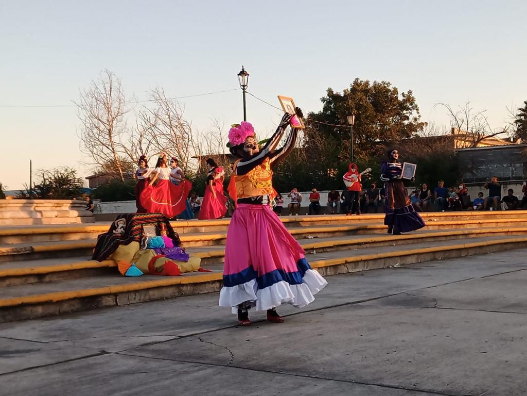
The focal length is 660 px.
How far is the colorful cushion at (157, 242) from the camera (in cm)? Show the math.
Edges: (146, 243), (165, 243)
Real size ≈ 26.6 cm
Apparent size = 165 - 146 = 19 px
Depth = focal length * real size / apparent size = 660 * 26.6 / 19 = 924.0 cm
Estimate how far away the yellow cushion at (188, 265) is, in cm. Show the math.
Edges: (177, 266), (200, 258)
Real size ≈ 35.4 cm
Apparent size = sqrt((200 - 177)^2 + (266 - 258)^2) = 24 px
Depth = focal length * real size / apparent size = 660 * 35.4 / 24 = 973.5 cm
